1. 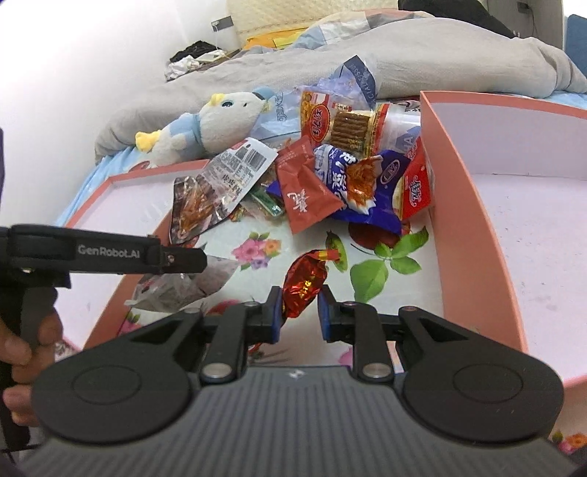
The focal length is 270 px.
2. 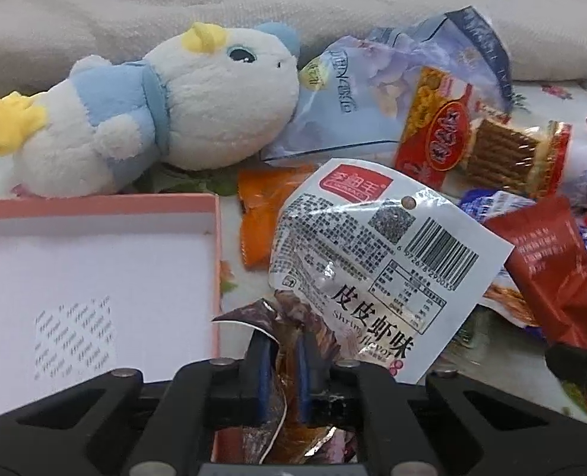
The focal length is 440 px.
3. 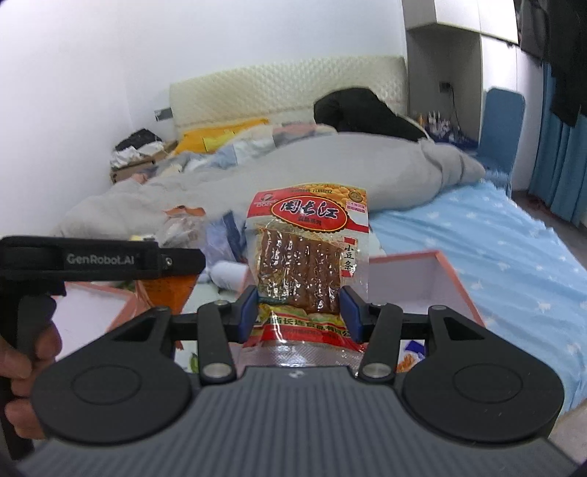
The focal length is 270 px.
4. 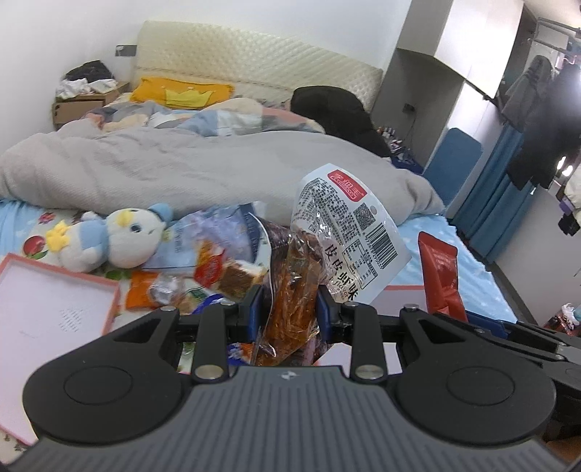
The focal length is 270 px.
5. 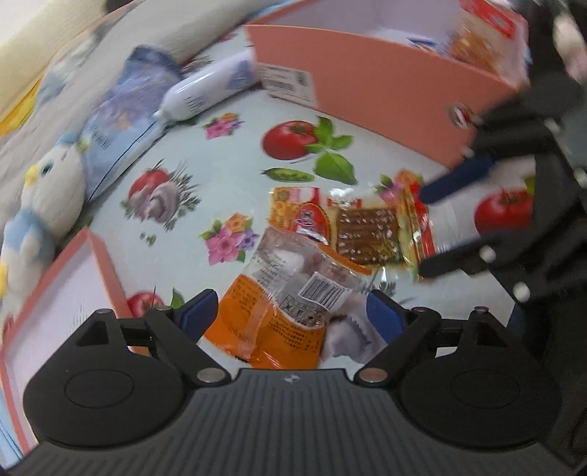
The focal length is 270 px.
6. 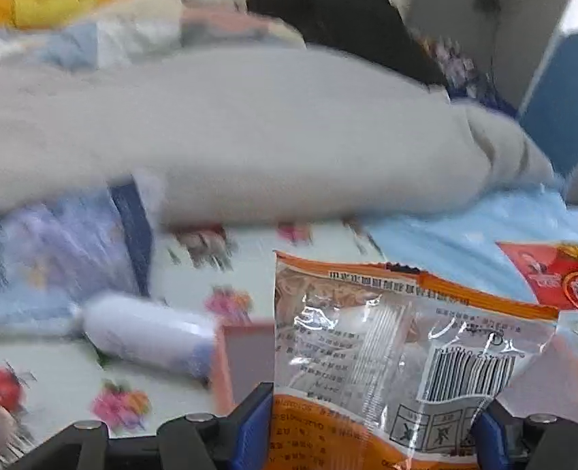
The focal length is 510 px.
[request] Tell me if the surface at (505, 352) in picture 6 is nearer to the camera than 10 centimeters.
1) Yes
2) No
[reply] 2
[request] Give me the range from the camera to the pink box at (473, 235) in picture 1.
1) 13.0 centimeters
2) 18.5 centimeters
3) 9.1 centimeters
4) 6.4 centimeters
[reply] 1
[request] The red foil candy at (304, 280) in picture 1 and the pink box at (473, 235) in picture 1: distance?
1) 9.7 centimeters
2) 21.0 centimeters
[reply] 1
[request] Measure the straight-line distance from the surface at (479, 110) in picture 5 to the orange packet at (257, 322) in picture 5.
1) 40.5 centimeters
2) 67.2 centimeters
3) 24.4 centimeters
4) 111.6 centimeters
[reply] 3
